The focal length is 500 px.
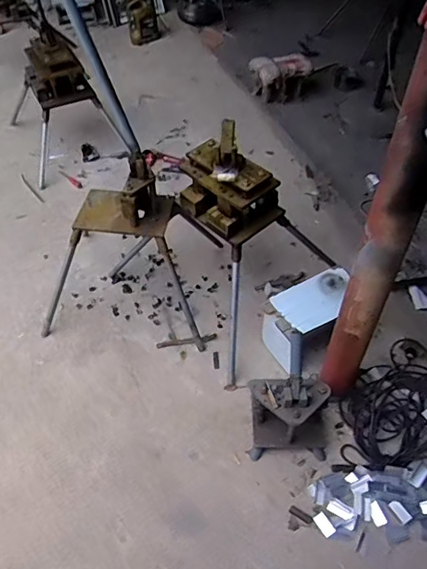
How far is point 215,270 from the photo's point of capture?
206.1cm

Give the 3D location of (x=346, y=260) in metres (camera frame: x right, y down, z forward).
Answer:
(0.575, -0.099, 2.182)

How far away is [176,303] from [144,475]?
0.69m

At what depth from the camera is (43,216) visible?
2.32 meters

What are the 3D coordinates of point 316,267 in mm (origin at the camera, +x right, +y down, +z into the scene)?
(421, -67, 2051)

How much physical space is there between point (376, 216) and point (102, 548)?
115.4cm

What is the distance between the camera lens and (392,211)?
108.2 cm

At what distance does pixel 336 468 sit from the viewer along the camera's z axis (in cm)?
150.8

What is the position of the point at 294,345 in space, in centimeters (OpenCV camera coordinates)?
(22.0, 16.6, 134.4)

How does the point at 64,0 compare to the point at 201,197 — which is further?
the point at 201,197

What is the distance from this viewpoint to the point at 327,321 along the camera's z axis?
151.6 centimetres

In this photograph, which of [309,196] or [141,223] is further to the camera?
[309,196]

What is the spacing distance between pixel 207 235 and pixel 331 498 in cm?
110.0

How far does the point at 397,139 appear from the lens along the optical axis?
1.00m

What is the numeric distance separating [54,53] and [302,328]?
1.71 m

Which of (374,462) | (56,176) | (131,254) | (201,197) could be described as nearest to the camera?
(374,462)

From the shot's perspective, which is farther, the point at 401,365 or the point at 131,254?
the point at 131,254

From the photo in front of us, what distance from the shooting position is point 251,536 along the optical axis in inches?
54.85

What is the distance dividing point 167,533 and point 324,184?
169.2 cm

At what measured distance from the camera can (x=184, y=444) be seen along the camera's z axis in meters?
1.57

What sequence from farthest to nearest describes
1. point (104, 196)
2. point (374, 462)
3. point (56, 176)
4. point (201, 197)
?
point (56, 176) > point (104, 196) > point (201, 197) > point (374, 462)

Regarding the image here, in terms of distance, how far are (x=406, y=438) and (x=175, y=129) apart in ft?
6.61

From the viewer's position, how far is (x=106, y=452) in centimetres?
155.8
